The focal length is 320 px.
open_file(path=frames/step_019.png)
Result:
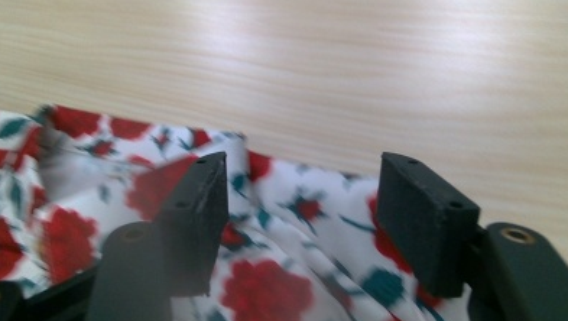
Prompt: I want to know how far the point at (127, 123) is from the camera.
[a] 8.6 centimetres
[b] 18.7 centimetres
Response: b

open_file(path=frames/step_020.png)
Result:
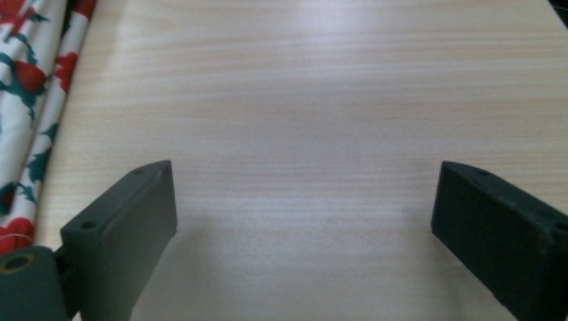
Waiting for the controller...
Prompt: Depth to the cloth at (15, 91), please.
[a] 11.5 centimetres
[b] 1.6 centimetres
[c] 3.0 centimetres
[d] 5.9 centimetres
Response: a

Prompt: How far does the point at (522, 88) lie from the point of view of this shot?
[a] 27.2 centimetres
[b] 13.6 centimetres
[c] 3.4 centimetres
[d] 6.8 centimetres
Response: b

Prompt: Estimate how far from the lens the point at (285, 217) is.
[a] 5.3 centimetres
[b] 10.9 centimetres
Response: b

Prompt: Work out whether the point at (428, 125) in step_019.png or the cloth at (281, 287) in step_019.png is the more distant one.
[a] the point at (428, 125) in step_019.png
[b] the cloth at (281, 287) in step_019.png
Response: a

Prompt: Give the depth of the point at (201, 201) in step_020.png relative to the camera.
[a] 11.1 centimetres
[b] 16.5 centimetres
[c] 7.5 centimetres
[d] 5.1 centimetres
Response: a

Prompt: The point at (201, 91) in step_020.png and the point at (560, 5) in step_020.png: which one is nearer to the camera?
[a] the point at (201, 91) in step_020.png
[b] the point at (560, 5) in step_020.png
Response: a

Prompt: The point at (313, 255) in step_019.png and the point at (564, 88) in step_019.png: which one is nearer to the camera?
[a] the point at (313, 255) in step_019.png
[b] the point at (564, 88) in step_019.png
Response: a

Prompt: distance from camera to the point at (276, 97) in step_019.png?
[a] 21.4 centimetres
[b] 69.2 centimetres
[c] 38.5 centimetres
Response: a

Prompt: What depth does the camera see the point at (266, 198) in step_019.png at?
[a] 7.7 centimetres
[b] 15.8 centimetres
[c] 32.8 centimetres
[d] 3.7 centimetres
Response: b

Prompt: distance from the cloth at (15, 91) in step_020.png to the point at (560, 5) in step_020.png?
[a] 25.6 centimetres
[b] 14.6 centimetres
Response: a

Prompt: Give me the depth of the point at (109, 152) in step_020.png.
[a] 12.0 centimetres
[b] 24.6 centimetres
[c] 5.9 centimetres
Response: a

